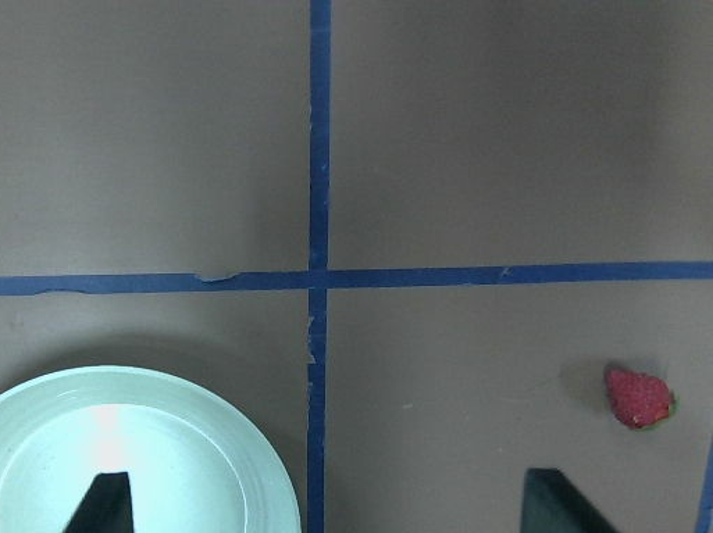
Q1. In this image, is the plate near (x=214, y=500) less than 0.4 metres from the tips of the fingers? Answer yes or no.
A1. Yes

Q2. Still short of the strawberry near (x=640, y=399) after the jaws advance 0.081 metres straight ahead? Answer yes or no.
A2. Yes

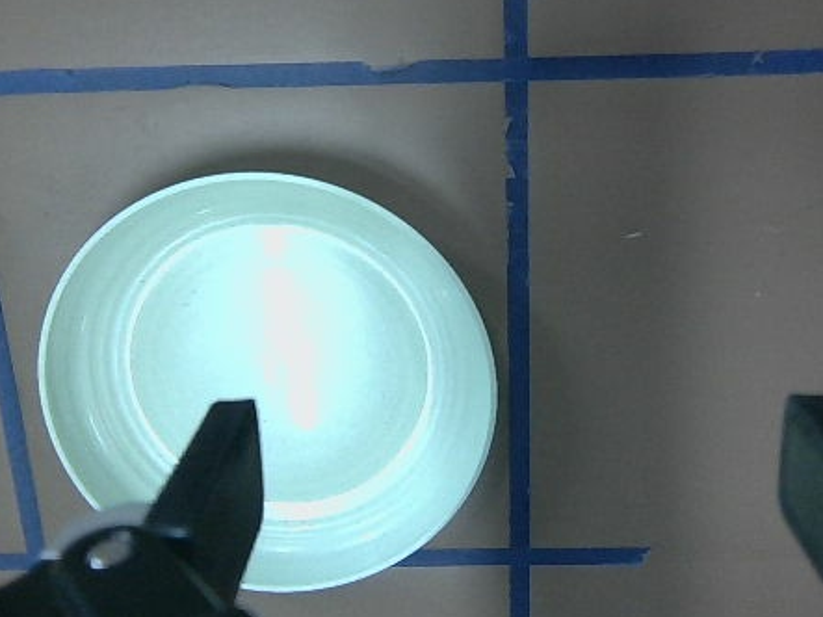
Q3. In this image, is the plate near (x=279, y=290) less than 0.4 metres from the tips of the fingers? Answer yes or no.
A3. Yes

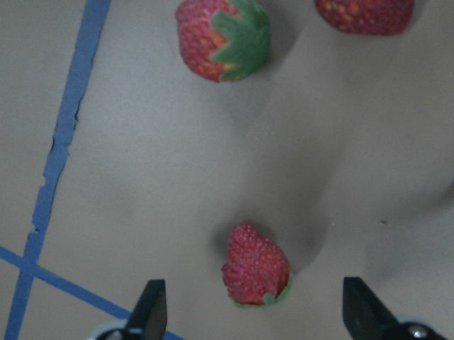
Q4. In this image, is the strawberry near (x=224, y=35) less than 0.055 metres from the tips of the fingers? Answer yes or no.
A4. No

